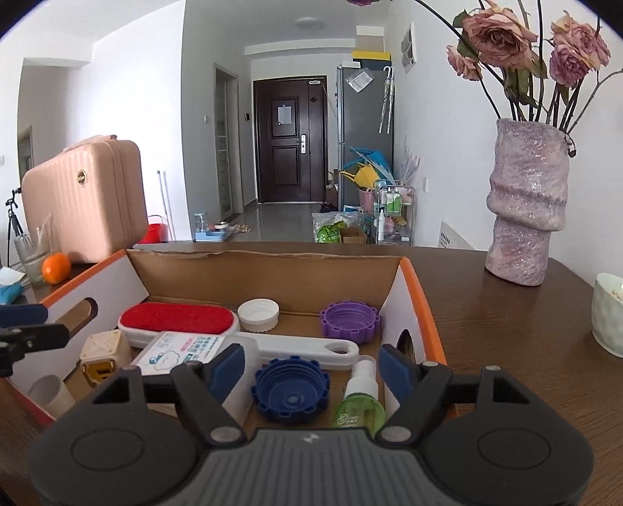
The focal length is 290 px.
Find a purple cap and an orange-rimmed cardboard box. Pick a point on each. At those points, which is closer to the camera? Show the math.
Purple cap: pixel (351, 321), depth ≈ 25.4 cm
Orange-rimmed cardboard box: pixel (425, 308), depth ≈ 17.8 cm
Compare the depths: 17.8 < 25.4
Closer to the camera: orange-rimmed cardboard box
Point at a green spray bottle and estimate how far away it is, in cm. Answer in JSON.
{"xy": [358, 405], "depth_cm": 16.0}
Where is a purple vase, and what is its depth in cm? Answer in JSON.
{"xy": [526, 214], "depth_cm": 30.7}
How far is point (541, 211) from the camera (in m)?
0.292
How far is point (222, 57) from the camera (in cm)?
266.3
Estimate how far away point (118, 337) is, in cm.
20.6
